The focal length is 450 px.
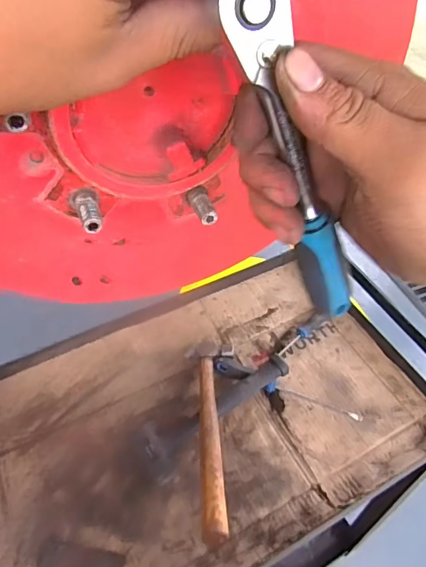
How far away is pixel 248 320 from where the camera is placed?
2.934 ft

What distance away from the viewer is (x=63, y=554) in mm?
651

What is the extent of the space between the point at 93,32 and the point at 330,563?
1451 millimetres

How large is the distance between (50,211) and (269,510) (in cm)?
58.8

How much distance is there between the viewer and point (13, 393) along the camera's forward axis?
0.796 metres

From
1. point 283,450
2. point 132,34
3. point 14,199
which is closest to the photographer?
point 132,34

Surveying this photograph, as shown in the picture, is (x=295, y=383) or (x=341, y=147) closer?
(x=341, y=147)

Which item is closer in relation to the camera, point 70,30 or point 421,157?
point 70,30

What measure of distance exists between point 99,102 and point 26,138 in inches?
1.62

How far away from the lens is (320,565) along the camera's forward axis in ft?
4.141

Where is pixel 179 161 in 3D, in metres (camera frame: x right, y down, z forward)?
(-0.020, -0.071, 0.259)

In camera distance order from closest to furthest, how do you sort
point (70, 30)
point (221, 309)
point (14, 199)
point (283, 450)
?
point (70, 30)
point (14, 199)
point (283, 450)
point (221, 309)

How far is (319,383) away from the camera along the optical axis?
805 mm

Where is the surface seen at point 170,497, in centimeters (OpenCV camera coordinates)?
(-6.1, 31.2, 69.4)

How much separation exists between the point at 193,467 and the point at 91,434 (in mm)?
173

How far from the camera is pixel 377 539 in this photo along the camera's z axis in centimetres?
131.0

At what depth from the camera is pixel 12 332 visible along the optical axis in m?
0.931

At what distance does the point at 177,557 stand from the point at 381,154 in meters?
0.648

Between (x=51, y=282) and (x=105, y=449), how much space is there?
1.673 feet

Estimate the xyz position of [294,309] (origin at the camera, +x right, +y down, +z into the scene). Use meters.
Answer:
(0.164, 0.052, 0.910)

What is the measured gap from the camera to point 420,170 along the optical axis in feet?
0.484

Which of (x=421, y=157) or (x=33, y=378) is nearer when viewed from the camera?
(x=421, y=157)

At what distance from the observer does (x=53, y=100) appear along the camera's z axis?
146mm
